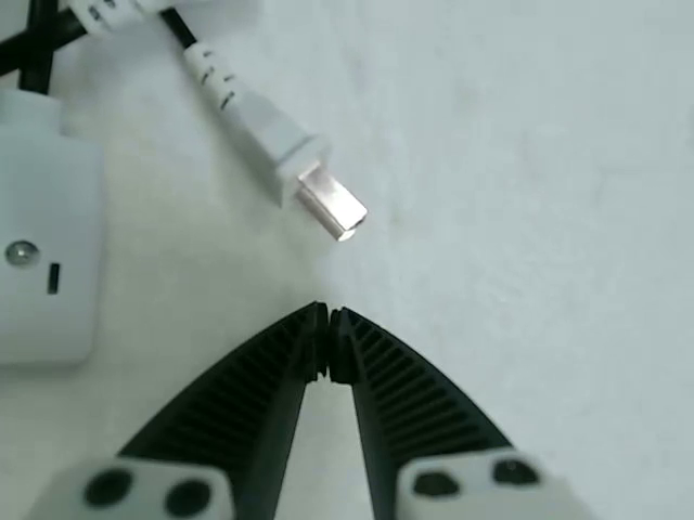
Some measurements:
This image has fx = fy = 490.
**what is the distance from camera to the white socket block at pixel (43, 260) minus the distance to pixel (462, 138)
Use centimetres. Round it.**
-2

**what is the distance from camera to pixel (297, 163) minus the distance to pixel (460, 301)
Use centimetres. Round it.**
-3

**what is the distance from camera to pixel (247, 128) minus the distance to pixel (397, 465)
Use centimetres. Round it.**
2

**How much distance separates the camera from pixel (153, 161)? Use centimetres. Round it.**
12

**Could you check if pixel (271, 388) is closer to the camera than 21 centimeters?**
Yes.

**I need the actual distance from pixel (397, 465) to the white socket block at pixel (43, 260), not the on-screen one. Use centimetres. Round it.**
8

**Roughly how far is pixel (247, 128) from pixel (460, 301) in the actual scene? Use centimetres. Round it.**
7

